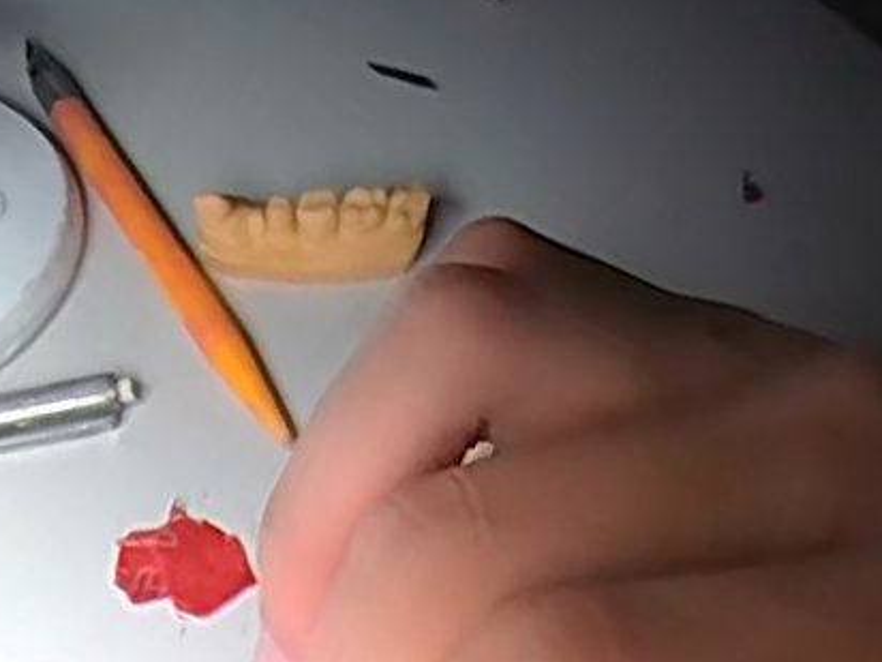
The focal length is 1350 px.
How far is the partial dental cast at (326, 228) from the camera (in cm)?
29.5
